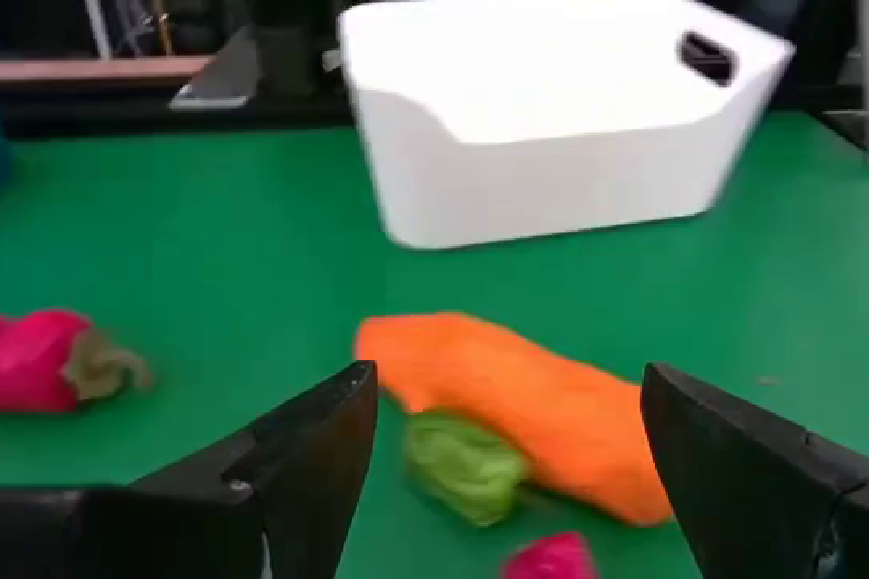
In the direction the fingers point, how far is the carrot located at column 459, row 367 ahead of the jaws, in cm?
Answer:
About 4.9 cm
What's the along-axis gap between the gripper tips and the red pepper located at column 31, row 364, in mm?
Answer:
About 52 mm
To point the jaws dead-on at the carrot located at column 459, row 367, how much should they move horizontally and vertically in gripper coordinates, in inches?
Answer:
Left: 0.5 in and down: 0.9 in
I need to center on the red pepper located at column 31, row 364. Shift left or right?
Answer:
Left
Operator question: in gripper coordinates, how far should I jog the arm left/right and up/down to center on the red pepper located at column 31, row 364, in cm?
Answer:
Left: 15.1 cm and down: 2.3 cm
